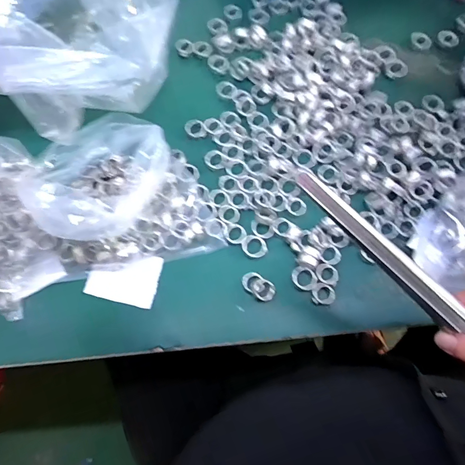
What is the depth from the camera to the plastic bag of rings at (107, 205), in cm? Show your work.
Opposite edges: (98, 118), (179, 258)
Real span across the line of sight ≈ 16.8 cm
Apparent span = √((179 - 98)² + (258 - 118)²) = 162 px
Focal length ≈ 360 px
Distance from the camera = focal length × real span / apparent span = 360 × 16.8 / 162 = 37.3 cm
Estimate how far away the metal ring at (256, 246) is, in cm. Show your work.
Opposite edges: (241, 246), (267, 246)
Real span across the line of sight ≈ 2.8 cm
Apparent span = 267 - 241 = 26 px
Distance from the camera = focal length × real span / apparent span = 360 × 2.8 / 26 = 38.8 cm
